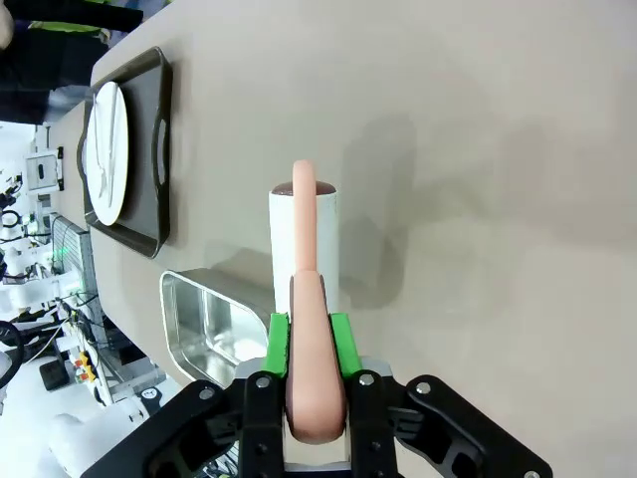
> Find the depth of the spot at (x=185, y=46).
About 38.0 cm.
> What is the Euclidean distance between the spot at (x=413, y=38) and the spot at (x=49, y=358)?
About 518.7 cm.
> Not the pixel distance, the real one: how far is the spot at (x=245, y=284) from the spot at (x=185, y=46)?
About 30.2 cm.
> Is the spot at (x=466, y=90) more remote from the camera than the spot at (x=49, y=358)?
Nope.
> What's the distance between the spot at (x=466, y=90) and the spot at (x=208, y=386)?
About 21.5 cm.
> Is the spot at (x=245, y=284) nearer to the camera than the spot at (x=577, y=17), or the other way round?
The spot at (x=577, y=17).
> Would you say the spot at (x=413, y=38) or the spot at (x=208, y=386) is farther from the camera?
The spot at (x=413, y=38).
